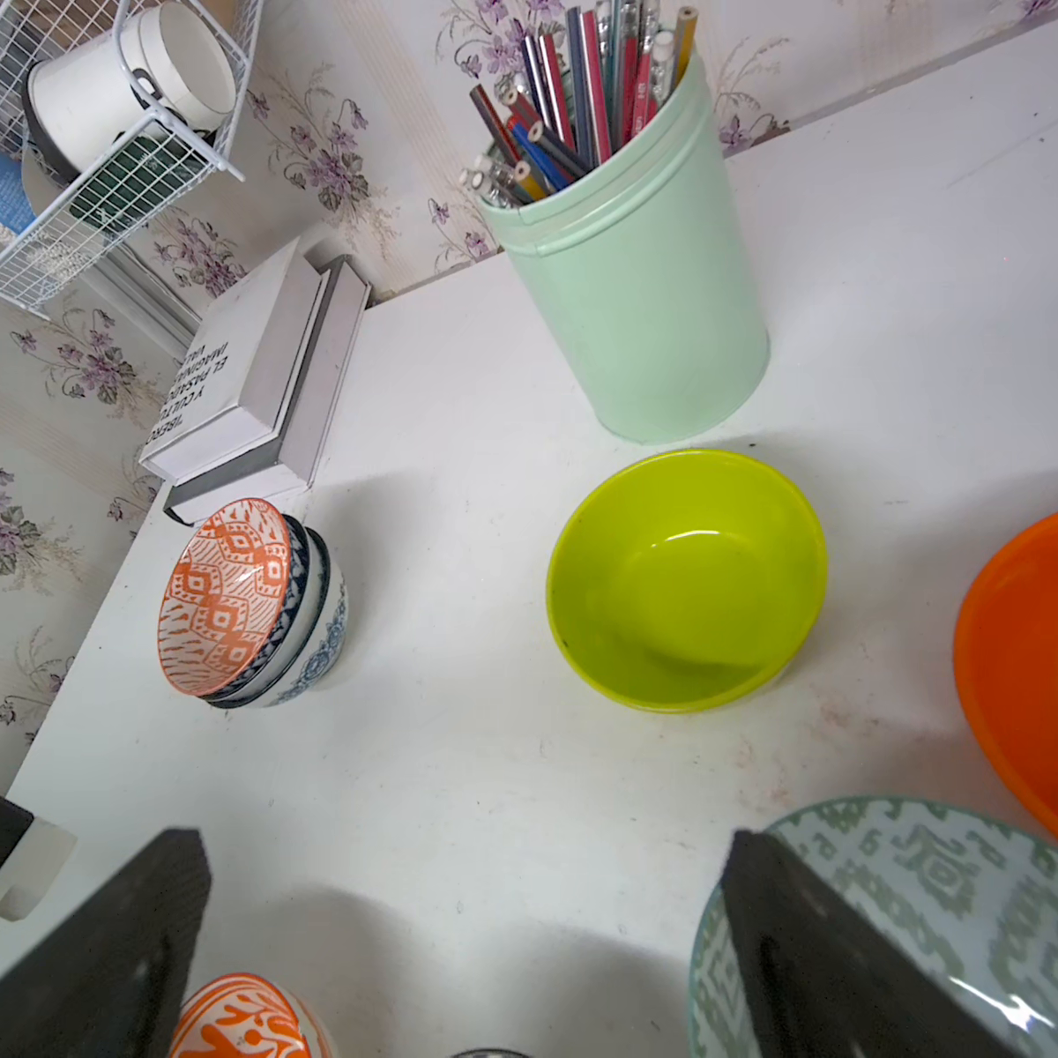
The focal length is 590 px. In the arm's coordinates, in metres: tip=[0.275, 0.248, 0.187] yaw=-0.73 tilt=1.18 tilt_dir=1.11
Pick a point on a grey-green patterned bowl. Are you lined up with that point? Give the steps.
Grey-green patterned bowl: at (1031, 926)
Where the gripper would land if it went straight down: (721, 941)
Offset right in the picture: about 0.086 m
Offset up in the picture: about -0.001 m
Picture right, in the arm's axes = (cos(yaw), sin(yaw)) = (cos(-0.73), sin(-0.73)) = (0.745, -0.667)
Picture up, in the arm's axes = (-sin(yaw), cos(yaw)) = (0.667, 0.745)
Move = offset right * picture right + offset up * picture up = 0.086 * (0.745, -0.667) + (-0.001) * (0.667, 0.745) = (0.063, -0.058) m
Goal = tip + move = (0.275, 0.248) + (0.063, -0.058) = (0.338, 0.190) m
Distance to move = sqrt(0.063^2 + (-0.058)^2) = 0.086 m
Lined up (within 0.02 m)? 0.086 >= 0.02, so no
